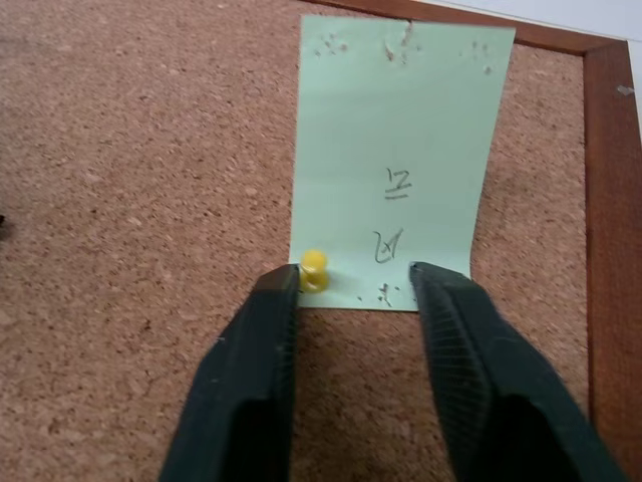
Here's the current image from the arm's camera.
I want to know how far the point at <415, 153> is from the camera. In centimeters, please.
9.7
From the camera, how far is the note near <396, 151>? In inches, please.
3.8
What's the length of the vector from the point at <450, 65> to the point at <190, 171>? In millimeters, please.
84
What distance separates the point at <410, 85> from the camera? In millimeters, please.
92
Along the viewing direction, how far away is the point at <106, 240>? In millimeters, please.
114
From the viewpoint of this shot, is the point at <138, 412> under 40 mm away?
no
